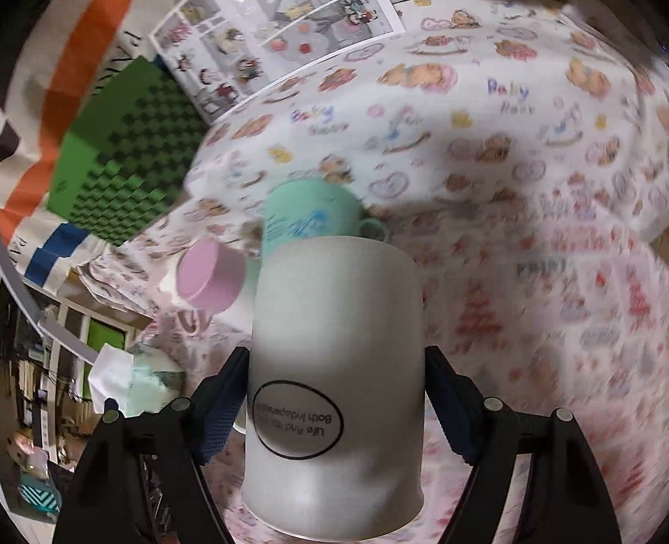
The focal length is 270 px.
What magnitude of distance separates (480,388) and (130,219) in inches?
14.50

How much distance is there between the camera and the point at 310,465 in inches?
2.59

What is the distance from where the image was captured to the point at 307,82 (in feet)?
0.584

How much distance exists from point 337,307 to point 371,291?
0.013 metres

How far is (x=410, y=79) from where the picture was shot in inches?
5.09

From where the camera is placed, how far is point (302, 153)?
0.615 feet

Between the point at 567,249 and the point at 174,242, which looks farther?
the point at 174,242

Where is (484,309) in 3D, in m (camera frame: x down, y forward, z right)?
(0.030, 0.193, 0.122)

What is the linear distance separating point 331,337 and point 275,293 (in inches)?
1.07

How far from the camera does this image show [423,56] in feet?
0.428

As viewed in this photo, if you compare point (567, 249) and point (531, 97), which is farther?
point (567, 249)

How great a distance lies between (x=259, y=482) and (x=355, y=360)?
5.8 cm

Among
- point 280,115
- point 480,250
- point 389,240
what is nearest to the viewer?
point 280,115

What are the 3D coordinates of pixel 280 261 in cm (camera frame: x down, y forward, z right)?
(-0.4, 9.8, -2.0)

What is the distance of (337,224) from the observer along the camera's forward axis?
0.212 m

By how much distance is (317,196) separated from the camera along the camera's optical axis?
213 mm

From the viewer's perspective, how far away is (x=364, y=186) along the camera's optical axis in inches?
8.75
